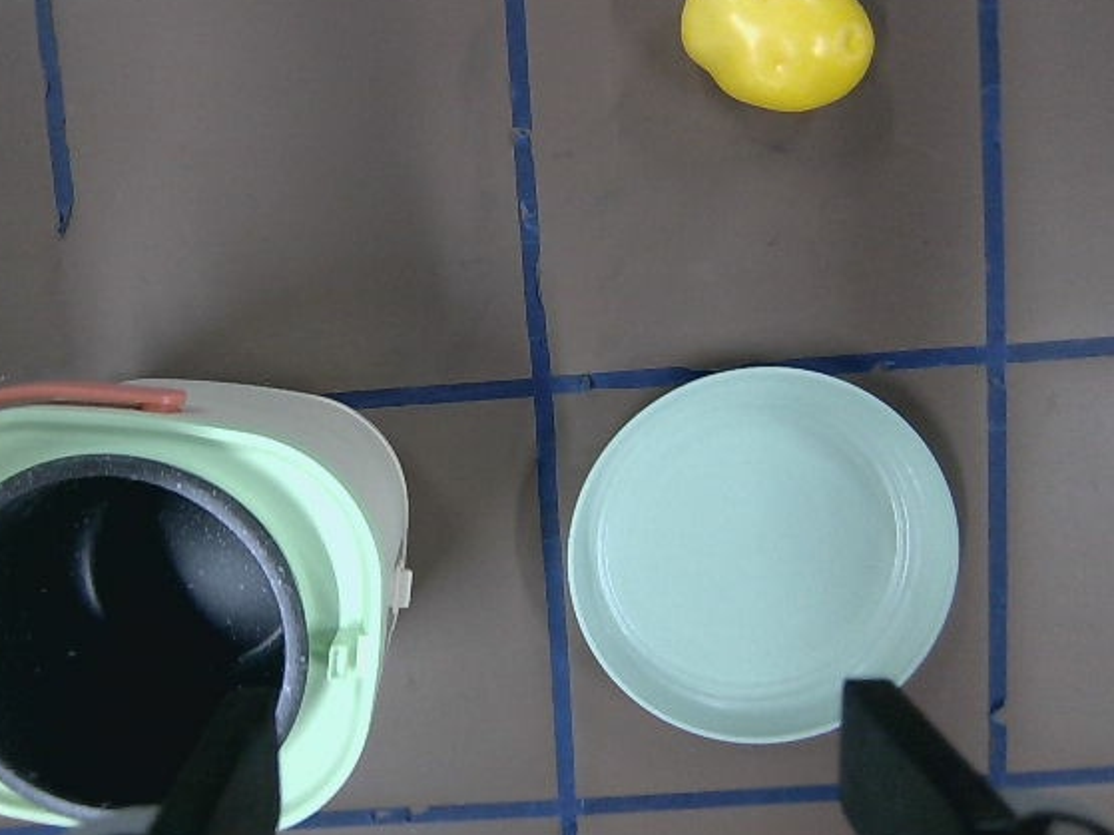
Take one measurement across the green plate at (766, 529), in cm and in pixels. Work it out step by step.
True span ≈ 20.4 cm
Edges: (599, 661), (924, 444)
Span in pixels = sqrt((924 - 599)^2 + (661 - 444)^2) = 391 px
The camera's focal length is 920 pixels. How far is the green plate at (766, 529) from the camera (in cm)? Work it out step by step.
Distance from the camera = focal length * true span / span in pixels = 920 * 20.4 / 391 = 48.0 cm
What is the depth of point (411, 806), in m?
0.522
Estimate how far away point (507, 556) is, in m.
0.507
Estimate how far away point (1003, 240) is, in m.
0.482
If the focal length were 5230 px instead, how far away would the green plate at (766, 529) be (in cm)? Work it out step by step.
Distance from the camera = focal length * true span / span in pixels = 5230 * 20.4 / 391 = 272.9 cm
